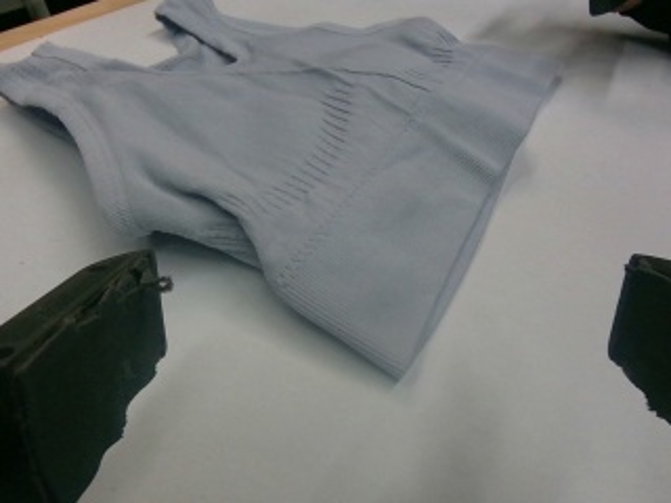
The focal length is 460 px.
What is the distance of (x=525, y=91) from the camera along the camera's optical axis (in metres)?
0.30

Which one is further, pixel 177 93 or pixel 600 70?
pixel 600 70

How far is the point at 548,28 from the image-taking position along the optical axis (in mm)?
423

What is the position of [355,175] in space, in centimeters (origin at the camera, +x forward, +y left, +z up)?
(21.4, -0.9, 3.6)

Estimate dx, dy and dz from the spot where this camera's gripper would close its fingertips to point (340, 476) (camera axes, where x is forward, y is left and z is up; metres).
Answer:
(0.031, 0.010, -0.064)

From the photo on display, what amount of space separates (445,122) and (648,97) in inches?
7.69

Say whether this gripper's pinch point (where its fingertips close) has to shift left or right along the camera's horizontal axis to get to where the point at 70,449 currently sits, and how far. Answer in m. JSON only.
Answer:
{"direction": "left", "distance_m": 0.050}

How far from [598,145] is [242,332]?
246 mm

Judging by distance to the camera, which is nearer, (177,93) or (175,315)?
(175,315)

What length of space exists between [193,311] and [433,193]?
0.12 m

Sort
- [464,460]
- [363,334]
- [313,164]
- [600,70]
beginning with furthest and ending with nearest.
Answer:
[600,70] → [313,164] → [363,334] → [464,460]

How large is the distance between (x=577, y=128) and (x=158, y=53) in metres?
0.32

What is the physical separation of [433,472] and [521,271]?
0.10m

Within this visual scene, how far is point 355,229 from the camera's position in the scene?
7.73 inches

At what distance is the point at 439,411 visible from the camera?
160 mm

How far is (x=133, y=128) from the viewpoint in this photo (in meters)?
0.21

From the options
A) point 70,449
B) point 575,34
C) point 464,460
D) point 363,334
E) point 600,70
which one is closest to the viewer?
point 70,449

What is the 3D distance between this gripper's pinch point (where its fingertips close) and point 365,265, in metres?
0.08

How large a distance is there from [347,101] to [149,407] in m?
0.17

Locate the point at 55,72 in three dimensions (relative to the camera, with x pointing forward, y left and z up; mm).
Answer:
(279, 171, 110)

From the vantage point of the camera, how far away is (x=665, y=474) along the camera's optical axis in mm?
144

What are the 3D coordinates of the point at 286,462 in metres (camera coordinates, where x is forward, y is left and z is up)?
(0.148, 0.016, -0.068)

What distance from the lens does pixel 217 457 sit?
5.86 inches

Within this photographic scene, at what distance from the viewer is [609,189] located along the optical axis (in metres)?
0.25

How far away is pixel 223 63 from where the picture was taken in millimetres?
332

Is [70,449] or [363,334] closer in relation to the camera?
[70,449]

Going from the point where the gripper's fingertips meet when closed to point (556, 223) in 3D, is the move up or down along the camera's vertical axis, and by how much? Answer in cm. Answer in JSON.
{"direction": "up", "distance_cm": 2.2}
